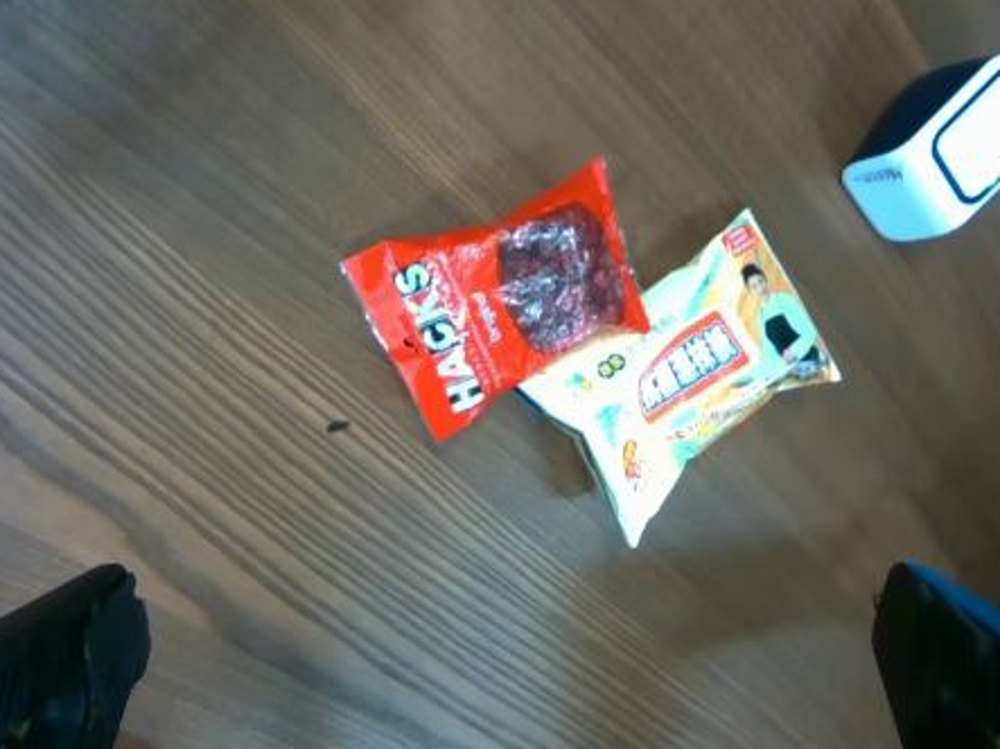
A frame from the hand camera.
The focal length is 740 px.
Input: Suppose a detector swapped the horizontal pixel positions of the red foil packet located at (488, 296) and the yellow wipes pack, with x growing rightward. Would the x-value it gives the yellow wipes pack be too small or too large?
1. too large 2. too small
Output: 2.
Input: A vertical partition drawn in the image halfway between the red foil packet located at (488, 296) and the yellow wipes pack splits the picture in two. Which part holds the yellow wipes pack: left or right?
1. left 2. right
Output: 2.
